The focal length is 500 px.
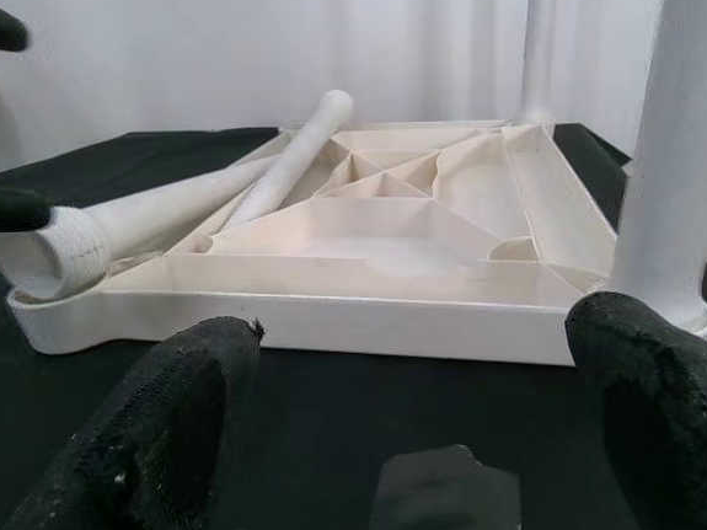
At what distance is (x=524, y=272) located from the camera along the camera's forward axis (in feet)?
0.806

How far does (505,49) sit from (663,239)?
2.080 ft

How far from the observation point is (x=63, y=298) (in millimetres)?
277

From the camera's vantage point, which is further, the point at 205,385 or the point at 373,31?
the point at 373,31

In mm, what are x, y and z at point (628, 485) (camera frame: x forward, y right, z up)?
(77, 43, -35)

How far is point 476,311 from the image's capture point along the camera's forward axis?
0.221 meters

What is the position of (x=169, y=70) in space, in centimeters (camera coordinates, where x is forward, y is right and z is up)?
(88.2, -31.9, 33.6)

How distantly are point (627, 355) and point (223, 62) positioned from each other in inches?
35.14

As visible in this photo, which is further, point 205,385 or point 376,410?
point 376,410

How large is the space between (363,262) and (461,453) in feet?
0.381

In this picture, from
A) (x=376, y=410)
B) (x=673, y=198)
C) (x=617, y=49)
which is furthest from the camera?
(x=617, y=49)

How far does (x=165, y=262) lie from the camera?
0.297m

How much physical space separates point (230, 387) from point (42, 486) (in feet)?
0.094

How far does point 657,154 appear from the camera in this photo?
0.155m

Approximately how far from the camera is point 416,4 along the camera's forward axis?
28.48 inches

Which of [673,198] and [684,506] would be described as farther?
[673,198]

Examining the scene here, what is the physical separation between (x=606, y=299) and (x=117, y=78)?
3.298 ft

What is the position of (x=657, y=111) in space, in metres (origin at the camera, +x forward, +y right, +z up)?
(0.151, 0.093, 0.047)

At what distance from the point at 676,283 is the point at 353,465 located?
0.137 metres

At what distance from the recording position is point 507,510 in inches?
6.53

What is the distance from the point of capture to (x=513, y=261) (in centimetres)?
24.6

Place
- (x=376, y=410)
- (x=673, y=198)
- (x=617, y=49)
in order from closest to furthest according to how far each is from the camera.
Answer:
(x=673, y=198), (x=376, y=410), (x=617, y=49)

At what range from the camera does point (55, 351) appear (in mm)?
277
